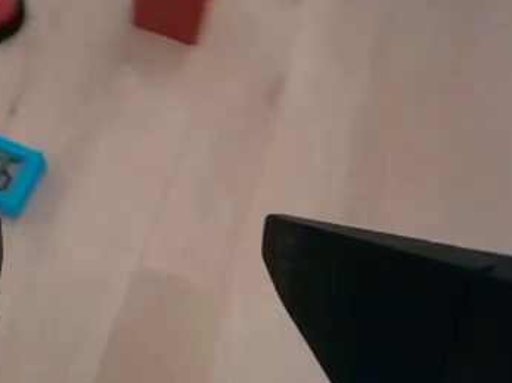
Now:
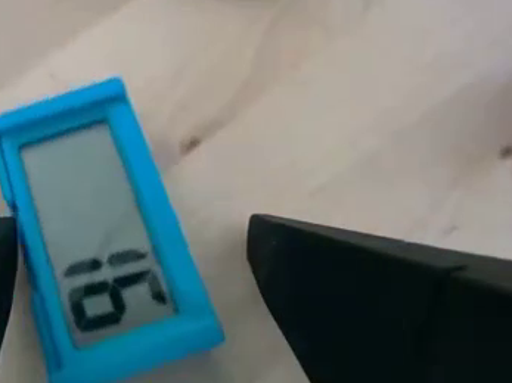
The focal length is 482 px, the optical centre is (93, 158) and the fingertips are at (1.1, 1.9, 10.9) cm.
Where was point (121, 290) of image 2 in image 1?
[6, 171]
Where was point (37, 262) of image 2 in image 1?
out of view
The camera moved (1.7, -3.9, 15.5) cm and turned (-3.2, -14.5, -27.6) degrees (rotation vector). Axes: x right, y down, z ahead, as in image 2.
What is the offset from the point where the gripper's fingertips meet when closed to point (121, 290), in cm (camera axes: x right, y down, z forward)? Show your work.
Match in image 1: (6, 171)
Lens distortion: small
With the camera's turn undone = (6, 171) rotated by (3.2, 14.5, 27.6) degrees = (135, 132)
Shift in y = 132 - 290 = -158 px
Pixels from centre = 132 - 158 = -26 px
Depth = (focal length * move down - pixels from centre * move ahead) / shift = (482 * (-3.9) - (-26) * 15.5) / (-158) = (-1879.8 - (-403)) / (-158) = -1476.8 / (-158) = 9.3 cm
Right of the camera = (x - centre x) * depth / focal length = (121 - 93) * 9.3 / 482 = 0.5 cm
Down from the camera = (y - centre y) * depth / focal length = (290 - 158) * 9.3 / 482 = 2.5 cm
Offset = (right, down, depth) - fingertips = (0.5, 2.5, 9.3) - (1.1, 1.9, 10.9) = (-0.6, 0.6, -1.6) cm
Between the fingers? yes
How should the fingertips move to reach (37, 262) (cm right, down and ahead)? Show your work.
Match in image 1: out of view, so can't triangulate
Depth: about 10.1 cm
Right of the camera = (x - centre x) * depth / focal length = (37 - 93) * 10.1 / 482 = -1.2 cm
Down from the camera = (y - centre y) * depth / focal length = (262 - 158) * 10.1 / 482 = 2.2 cm
Offset = (right, down, depth) - fingertips = (-1.2, 2.2, 10.1) - (1.1, 1.9, 10.9) = (-2.3, 0.3, -0.8) cm
Between the fingers? maybe
